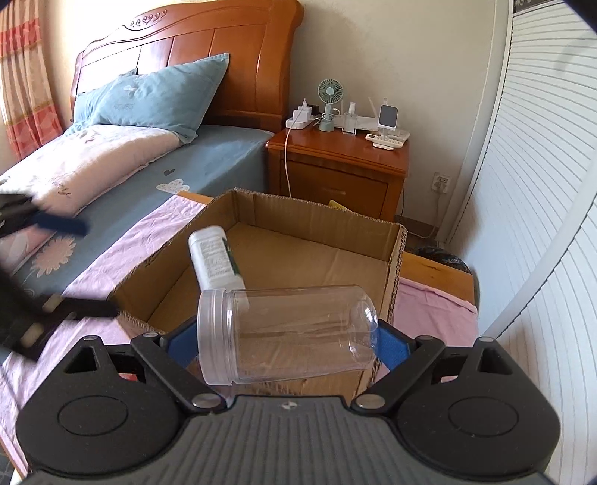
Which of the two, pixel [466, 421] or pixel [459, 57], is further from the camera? Pixel [459, 57]
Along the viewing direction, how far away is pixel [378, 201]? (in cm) 88.4 cm
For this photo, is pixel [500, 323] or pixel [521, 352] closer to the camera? Pixel [521, 352]
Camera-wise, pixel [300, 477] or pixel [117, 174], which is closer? Pixel [300, 477]
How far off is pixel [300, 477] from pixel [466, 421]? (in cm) 3.7 cm
